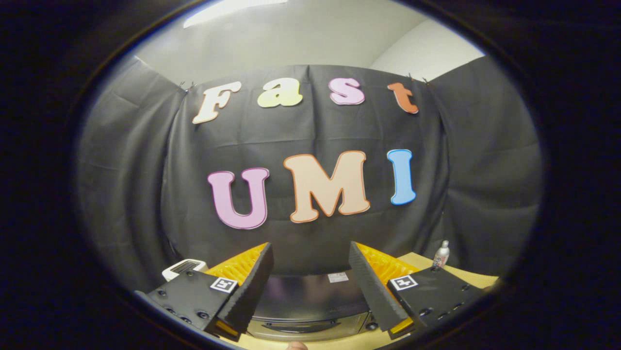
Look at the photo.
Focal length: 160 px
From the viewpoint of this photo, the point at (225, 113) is 667 mm away.
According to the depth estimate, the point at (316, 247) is 627 mm from the camera.
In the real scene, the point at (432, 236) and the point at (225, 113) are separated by 1453 mm, point to point.
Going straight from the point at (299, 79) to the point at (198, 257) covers 1248 mm.
